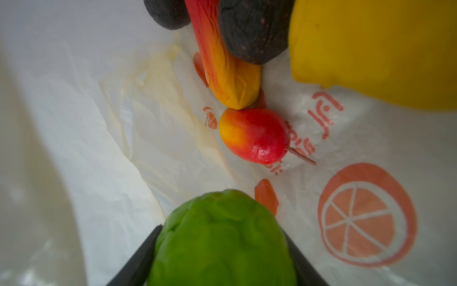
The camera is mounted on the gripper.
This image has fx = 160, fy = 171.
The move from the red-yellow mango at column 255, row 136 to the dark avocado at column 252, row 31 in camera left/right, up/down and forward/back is 0.013 m left, 0.052 m up and 0.048 m back.
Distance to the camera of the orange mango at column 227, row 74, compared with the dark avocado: farther.
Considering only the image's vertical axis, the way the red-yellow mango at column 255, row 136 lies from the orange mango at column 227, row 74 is down.
